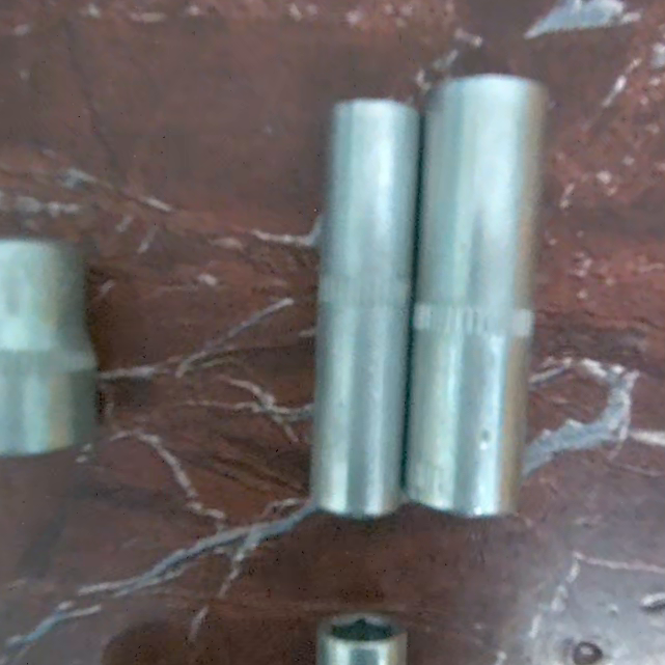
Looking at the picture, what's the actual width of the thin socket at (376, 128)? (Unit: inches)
0.4 inches.
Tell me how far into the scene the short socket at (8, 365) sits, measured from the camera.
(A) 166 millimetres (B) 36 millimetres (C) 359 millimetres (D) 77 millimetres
(D)
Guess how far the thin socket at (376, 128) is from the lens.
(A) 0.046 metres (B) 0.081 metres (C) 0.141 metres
(B)
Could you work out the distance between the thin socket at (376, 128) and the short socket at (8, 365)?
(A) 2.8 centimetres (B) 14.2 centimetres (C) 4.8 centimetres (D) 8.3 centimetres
(C)
